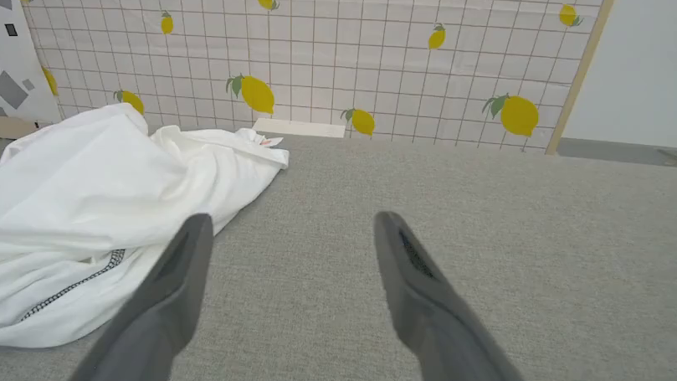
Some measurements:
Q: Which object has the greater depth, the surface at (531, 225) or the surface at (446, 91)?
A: surface at (446, 91)
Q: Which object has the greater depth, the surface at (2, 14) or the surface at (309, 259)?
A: surface at (2, 14)
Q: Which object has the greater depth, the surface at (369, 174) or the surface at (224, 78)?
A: surface at (224, 78)
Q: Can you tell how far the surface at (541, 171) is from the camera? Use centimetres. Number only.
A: 43.6
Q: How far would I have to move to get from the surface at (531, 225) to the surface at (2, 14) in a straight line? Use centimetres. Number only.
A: 119.8
